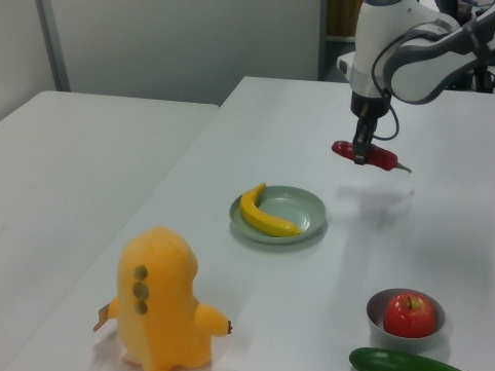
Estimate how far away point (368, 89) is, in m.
1.15
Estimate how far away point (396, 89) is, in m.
1.02
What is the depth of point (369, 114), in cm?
119.6
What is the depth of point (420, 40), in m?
1.01
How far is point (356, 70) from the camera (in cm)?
114.0
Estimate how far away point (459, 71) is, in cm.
97.2
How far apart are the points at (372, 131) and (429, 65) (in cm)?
26.8
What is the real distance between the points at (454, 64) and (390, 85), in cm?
10.4
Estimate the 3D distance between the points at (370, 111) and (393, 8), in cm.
20.8
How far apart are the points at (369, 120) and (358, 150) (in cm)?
7.3
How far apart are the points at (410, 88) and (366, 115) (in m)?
0.19
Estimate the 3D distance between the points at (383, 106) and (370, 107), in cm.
2.6
